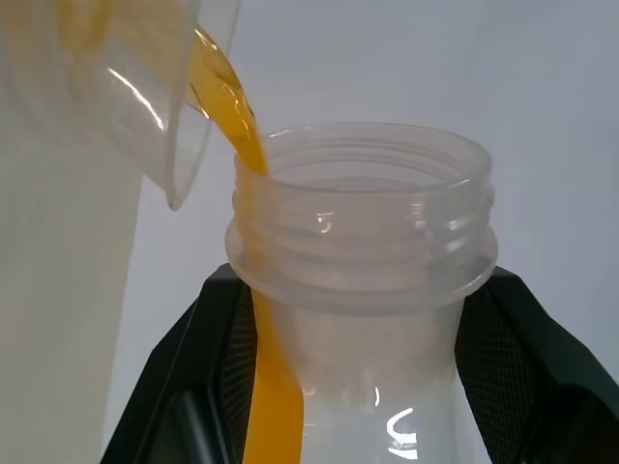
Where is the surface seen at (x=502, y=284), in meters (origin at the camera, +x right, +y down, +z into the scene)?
(0.039, 0.011, 0.075)

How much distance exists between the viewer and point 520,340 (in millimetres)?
64

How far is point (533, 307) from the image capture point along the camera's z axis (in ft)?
0.230

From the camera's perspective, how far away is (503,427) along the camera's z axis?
67 millimetres

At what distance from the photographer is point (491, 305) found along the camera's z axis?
0.236ft

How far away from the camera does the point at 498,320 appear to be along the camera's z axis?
0.069 metres

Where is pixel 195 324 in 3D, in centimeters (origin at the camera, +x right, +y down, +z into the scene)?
(-1.9, 1.6, 6.7)

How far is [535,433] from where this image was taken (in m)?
0.062

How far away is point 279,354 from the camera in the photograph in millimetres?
82

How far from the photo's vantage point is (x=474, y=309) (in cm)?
7.7

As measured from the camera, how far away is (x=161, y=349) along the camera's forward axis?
64 mm

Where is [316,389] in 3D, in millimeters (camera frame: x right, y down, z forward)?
(3, 37, 88)
